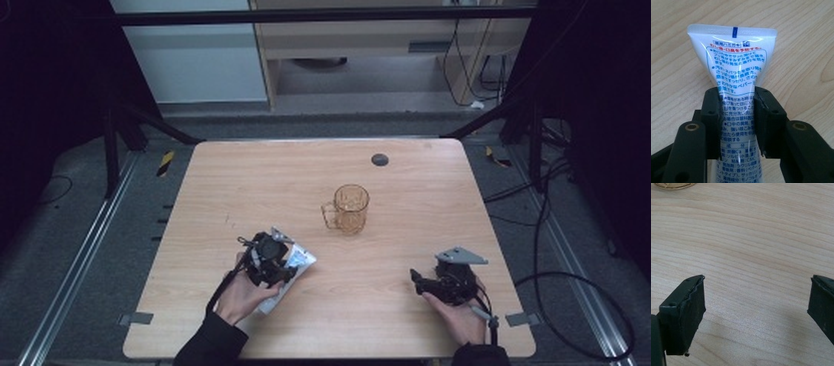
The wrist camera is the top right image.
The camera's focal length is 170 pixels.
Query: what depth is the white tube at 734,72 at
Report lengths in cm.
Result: 9.7 cm
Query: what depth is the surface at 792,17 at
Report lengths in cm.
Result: 17.4 cm
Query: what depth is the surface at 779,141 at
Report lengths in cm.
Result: 8.0 cm
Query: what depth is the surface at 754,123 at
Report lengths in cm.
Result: 9.4 cm
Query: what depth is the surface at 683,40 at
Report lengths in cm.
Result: 14.9 cm
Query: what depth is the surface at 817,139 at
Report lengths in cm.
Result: 6.7 cm
